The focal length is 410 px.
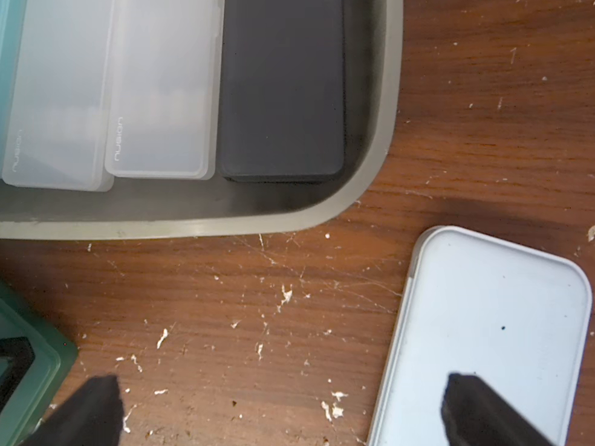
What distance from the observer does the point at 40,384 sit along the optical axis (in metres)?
0.261

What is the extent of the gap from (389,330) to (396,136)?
4.53 inches

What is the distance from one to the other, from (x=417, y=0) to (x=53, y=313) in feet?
1.072

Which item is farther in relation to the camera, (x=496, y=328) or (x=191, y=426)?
(x=191, y=426)

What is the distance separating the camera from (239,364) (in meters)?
0.273

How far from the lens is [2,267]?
0.287 meters

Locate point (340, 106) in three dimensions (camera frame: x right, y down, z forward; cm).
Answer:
(2.3, -6.0, 22.2)

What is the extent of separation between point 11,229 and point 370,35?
0.749 ft

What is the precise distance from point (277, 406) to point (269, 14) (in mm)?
226

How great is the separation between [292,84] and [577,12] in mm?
194

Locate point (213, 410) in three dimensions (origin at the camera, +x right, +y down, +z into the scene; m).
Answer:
(-0.056, 0.110, 0.274)

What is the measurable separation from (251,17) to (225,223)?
4.65 inches

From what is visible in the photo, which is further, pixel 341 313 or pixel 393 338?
pixel 341 313

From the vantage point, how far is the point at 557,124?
0.873 feet

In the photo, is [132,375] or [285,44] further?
[132,375]

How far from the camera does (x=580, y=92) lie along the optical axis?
26.6 centimetres

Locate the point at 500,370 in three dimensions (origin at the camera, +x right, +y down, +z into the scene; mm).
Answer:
(105, 70, 236)

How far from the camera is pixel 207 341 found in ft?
0.903

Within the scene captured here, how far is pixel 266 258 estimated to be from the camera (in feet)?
0.901

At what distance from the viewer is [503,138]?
26.8cm

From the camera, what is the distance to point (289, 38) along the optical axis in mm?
230
